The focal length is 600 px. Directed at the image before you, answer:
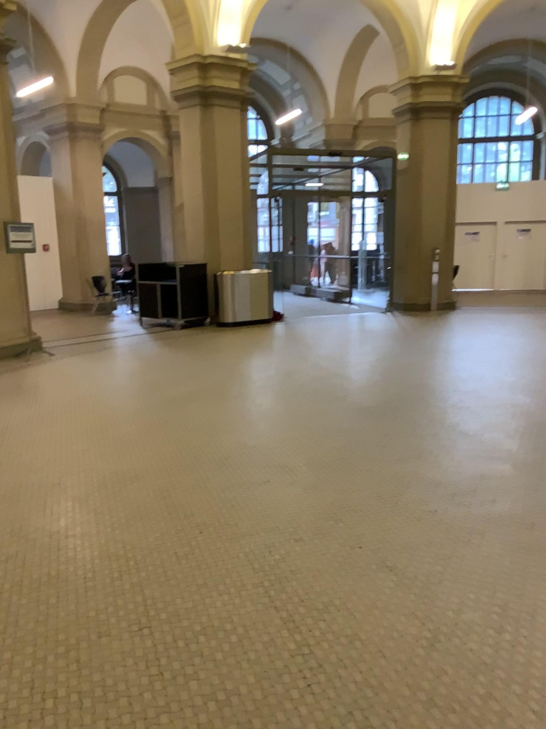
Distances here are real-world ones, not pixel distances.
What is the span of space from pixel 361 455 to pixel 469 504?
3.17ft

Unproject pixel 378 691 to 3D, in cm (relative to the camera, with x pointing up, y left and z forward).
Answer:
(-111, -35, 203)

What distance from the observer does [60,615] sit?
8.11 feet

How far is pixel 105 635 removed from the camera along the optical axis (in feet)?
7.68

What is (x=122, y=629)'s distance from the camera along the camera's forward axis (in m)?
2.37

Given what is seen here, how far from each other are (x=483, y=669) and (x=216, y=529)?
150cm

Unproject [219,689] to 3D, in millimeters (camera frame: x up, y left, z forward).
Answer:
(-1111, 188, 2049)

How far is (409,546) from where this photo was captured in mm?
2971

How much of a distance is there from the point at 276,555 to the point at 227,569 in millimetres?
257

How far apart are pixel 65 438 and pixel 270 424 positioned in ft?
5.31

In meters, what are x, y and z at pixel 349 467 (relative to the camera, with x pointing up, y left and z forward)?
(-0.70, -0.51, 4.05)

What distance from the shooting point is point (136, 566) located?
2824mm

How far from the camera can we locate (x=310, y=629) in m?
2.35

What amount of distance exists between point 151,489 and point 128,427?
1.33 meters

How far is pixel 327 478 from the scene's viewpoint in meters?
3.87

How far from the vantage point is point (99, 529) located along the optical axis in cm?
319

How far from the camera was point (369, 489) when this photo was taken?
145 inches
